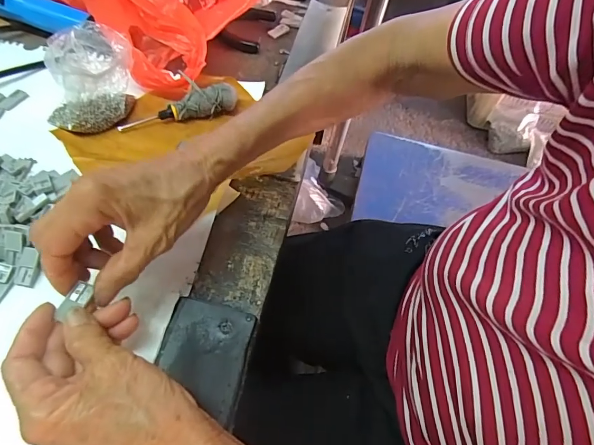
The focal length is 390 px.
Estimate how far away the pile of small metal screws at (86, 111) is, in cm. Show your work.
Endpoints: (48, 120), (135, 100)
Physical size ~ 8.9 cm
Size in pixels = sqrt((135 - 48)**2 + (120 - 100)**2) = 89 px
Depth = focal length * physical size / size in pixels = 390 * 8.9 / 89 = 39.0 cm
